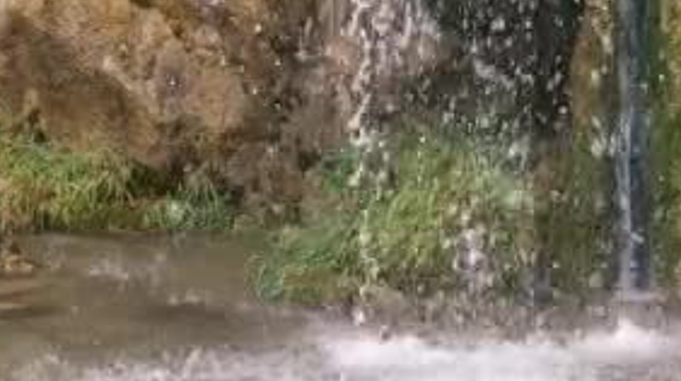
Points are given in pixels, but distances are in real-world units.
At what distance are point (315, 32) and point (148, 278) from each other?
1742mm

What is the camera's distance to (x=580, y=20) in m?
9.18

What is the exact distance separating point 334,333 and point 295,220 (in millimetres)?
2268

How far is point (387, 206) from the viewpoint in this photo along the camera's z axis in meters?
9.40

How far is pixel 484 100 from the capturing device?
9.48 meters

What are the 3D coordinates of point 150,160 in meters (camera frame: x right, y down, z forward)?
(-1.06, -0.17, 11.19)

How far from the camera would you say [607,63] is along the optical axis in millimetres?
9129

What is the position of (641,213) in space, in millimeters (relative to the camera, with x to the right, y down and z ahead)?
(1398, 107, 9130)

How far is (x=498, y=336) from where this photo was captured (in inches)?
332

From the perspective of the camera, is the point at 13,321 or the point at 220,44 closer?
the point at 13,321

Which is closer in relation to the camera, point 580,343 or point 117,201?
point 580,343

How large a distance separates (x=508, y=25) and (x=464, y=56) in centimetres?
26

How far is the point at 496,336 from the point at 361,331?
582 mm

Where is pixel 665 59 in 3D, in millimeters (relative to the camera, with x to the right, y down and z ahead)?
(1497, -608, 9040)

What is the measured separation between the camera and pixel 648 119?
909 cm

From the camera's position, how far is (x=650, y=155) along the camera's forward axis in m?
9.08

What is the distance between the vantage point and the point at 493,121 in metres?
9.43

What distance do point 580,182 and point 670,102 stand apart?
1.83 feet

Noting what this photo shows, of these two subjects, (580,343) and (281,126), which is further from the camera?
(281,126)

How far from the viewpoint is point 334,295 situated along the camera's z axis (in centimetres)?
913

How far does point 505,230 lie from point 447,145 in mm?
565
